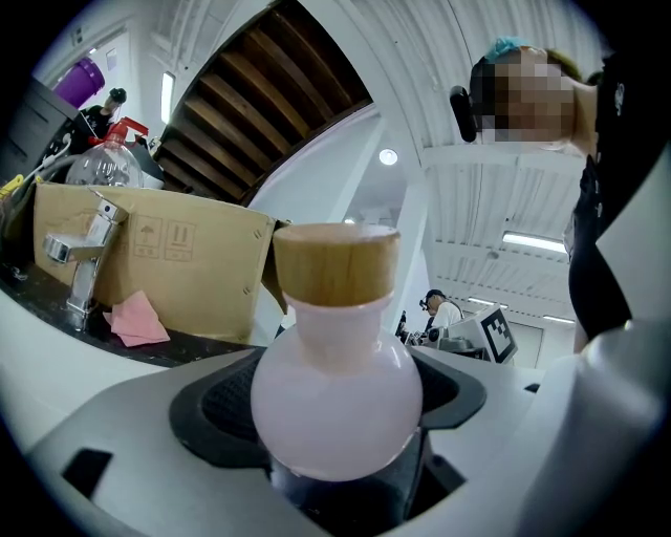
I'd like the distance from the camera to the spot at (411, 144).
Maybe 1.21 m.
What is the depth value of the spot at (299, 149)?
Maybe 1.44 m.
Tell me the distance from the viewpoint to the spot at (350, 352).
About 0.06 m.
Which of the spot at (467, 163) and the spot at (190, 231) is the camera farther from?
The spot at (467, 163) is deeper.
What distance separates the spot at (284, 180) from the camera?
Around 1.58 m.
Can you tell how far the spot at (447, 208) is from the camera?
Depth: 2.03 m.
